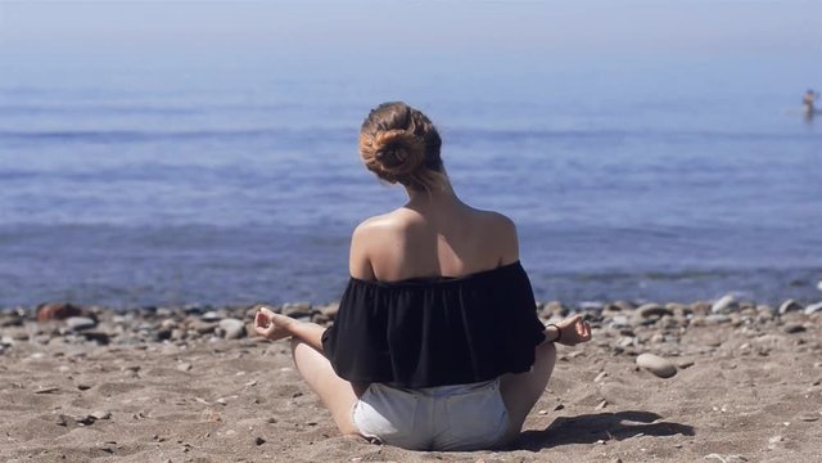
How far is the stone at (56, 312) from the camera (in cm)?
1148.4
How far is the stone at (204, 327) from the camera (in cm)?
1011.7
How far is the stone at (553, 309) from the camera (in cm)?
1128.1
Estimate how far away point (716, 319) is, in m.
10.195
